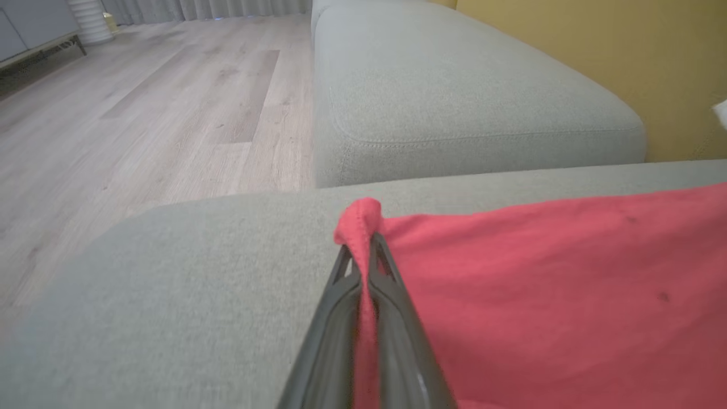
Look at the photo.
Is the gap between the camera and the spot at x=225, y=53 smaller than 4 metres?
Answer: yes
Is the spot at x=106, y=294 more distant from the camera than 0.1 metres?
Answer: yes
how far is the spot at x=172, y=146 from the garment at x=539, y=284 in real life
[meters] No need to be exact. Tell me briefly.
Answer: About 1.21 metres apart.
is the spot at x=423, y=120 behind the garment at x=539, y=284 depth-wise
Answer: yes
